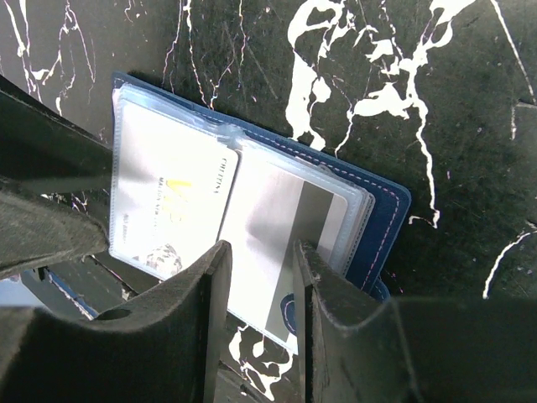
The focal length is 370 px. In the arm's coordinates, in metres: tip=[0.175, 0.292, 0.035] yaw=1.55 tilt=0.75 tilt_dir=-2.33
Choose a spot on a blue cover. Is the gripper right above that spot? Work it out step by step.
Blue cover: pixel (393, 199)
Going straight down, the gripper lands at: (275, 237)
Gap right in the picture: about 0.045 m
Gap up in the picture: about 0.025 m
Picture right, in the arm's axes = (cos(yaw), sin(yaw)) = (cos(1.55), sin(1.55)) = (0.021, 1.000)
Picture up, in the arm's axes = (-sin(yaw), cos(yaw)) = (-1.000, 0.021)
Move = gap right * picture right + gap up * picture up = 0.045 * (0.021, 1.000) + 0.025 * (-1.000, 0.021) = (-0.024, 0.046) m
Goal = tip + move = (0.175, 0.292) + (-0.024, 0.046) = (0.151, 0.338) m
Length of the move = sqrt((-0.024)^2 + 0.046^2) = 0.052 m
Lined up (within 0.02 m)? 0.052 >= 0.02, so no
